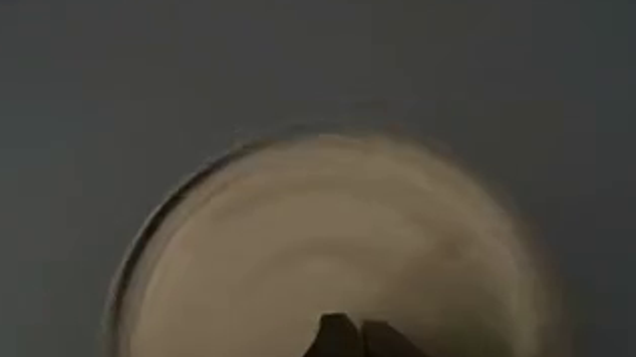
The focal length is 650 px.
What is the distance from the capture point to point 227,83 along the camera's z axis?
0.17 metres

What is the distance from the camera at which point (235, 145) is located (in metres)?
0.17

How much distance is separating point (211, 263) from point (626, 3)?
0.11 metres

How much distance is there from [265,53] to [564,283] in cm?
9.4

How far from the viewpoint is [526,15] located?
0.528 ft

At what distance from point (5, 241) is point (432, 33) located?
127 mm

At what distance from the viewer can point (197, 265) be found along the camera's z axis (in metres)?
0.13

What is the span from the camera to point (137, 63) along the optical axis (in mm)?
181

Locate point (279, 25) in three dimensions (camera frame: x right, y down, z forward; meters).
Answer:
(-0.010, -0.040, 0.174)

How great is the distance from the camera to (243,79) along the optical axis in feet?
0.57

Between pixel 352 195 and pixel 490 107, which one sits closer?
pixel 352 195

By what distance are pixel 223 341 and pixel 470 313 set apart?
0.05 metres

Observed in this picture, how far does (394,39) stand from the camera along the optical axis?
167 mm

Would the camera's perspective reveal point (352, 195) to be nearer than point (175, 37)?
Yes

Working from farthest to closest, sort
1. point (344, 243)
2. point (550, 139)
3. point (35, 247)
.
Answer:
point (35, 247) → point (550, 139) → point (344, 243)

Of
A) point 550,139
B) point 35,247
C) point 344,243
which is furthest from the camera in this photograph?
point 35,247

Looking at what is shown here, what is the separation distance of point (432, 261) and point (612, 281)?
46 mm

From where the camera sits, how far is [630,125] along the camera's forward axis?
15.0cm

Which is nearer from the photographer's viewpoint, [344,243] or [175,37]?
[344,243]

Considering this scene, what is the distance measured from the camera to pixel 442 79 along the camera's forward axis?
6.37 inches

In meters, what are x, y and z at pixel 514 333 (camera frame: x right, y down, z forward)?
(0.039, 0.031, 0.128)

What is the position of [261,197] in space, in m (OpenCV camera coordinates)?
(-0.012, 0.004, 0.136)

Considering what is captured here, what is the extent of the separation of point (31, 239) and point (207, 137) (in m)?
0.06
